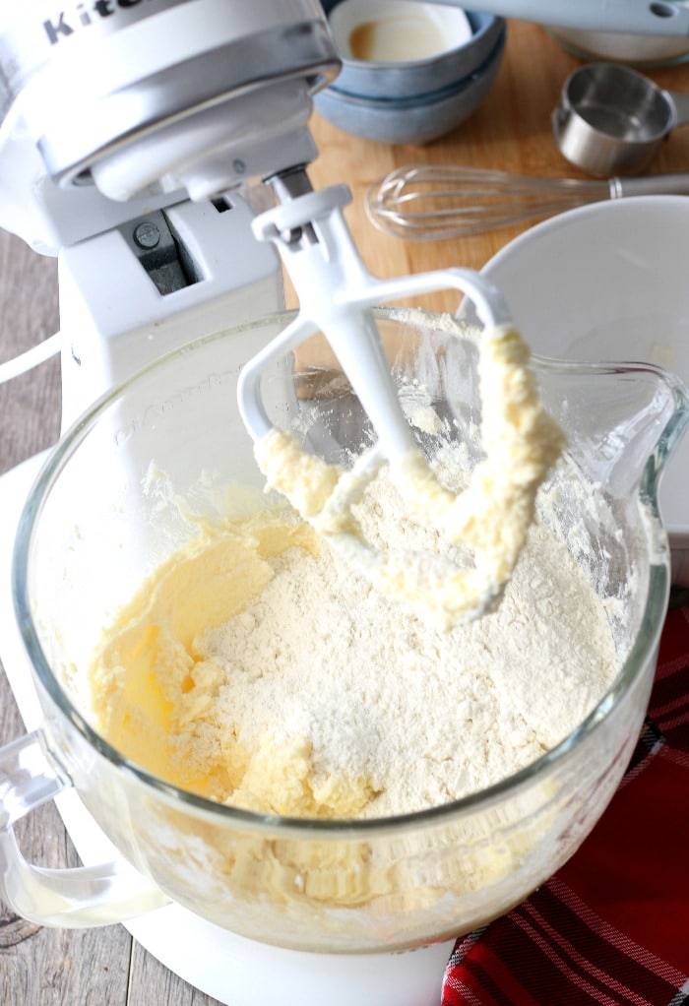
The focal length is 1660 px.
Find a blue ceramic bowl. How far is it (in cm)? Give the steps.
Location: (412, 109)
Edges: (330, 122), (489, 88)
Apparent span = √((489 - 330)² + (122 - 88)²) = 163 px
Actual span ≈ 11.5 cm
Distance = focal length · actual span / apparent span = 1660 · 11.5 / 163 = 117.1 cm
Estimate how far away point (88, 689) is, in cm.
85.0
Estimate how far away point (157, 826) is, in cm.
75.0
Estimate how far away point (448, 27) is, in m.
1.233
